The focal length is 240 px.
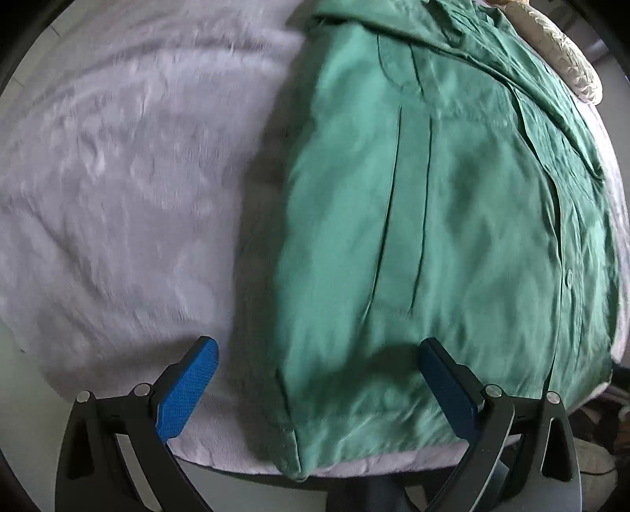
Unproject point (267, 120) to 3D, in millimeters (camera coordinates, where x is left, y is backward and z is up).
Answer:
(28, -119, 84)

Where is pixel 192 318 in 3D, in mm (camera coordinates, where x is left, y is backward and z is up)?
(62, -110, -26)

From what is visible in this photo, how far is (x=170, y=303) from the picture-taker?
0.353 ft

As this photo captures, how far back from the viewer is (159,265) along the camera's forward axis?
0.354ft

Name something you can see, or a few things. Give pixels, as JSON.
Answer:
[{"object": "pale lilac fuzzy cover", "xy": [118, 177]}, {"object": "green button shirt", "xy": [433, 236]}]

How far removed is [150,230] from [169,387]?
84mm

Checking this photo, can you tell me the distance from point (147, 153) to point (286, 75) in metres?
0.099

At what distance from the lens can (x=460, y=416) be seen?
0.061 metres

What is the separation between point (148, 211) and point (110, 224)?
0.092 feet

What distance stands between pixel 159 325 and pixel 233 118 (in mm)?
121

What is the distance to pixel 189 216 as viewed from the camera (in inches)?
4.42

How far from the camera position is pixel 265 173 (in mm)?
119

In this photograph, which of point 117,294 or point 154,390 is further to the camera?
point 117,294

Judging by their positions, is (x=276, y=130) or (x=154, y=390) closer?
(x=154, y=390)

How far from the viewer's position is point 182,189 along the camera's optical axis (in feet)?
0.366

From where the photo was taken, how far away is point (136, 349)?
0.104 metres

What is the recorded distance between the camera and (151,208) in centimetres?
10.7
